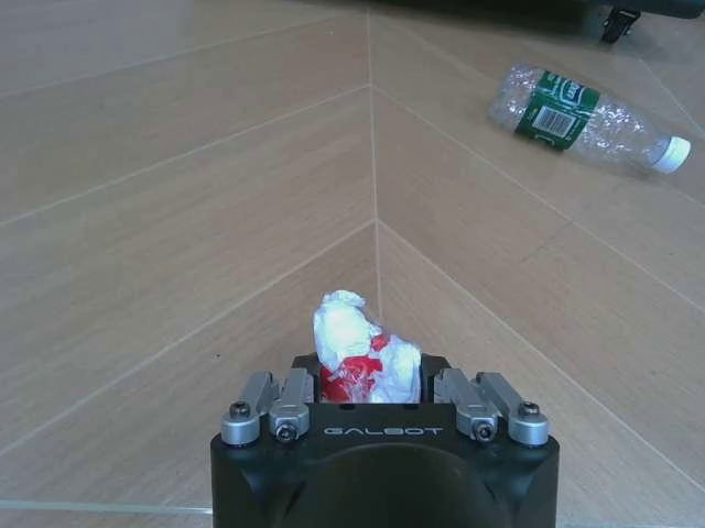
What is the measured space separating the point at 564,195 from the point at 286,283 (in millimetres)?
265

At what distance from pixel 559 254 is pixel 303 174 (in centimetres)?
21.0

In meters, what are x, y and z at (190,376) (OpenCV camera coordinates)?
(-0.083, 0.059, 0.230)

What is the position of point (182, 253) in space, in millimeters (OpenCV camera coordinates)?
(-105, -8, 277)

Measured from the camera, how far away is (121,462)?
0.201m

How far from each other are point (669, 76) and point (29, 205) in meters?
0.759

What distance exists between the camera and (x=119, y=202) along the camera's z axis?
29.5 centimetres

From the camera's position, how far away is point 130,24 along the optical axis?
443 millimetres

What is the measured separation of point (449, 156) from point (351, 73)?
0.151 metres

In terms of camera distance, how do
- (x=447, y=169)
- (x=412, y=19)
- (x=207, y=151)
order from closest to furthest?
1. (x=207, y=151)
2. (x=447, y=169)
3. (x=412, y=19)

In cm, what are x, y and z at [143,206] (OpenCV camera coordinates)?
(-13.9, -4.1, 29.7)

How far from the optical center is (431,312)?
0.279 metres

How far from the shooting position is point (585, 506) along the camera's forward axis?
21.9 cm

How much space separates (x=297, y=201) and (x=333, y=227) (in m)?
0.034

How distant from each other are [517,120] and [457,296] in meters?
0.219

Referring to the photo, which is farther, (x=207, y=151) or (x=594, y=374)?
(x=207, y=151)

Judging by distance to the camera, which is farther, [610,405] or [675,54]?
[675,54]

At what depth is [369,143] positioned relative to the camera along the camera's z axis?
382mm

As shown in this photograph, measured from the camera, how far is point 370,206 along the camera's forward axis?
1.088ft

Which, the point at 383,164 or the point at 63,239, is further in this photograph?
the point at 383,164

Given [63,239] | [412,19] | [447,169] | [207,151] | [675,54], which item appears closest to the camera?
[63,239]

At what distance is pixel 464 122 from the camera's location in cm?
42.8

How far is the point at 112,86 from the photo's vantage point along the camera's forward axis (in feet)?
1.227
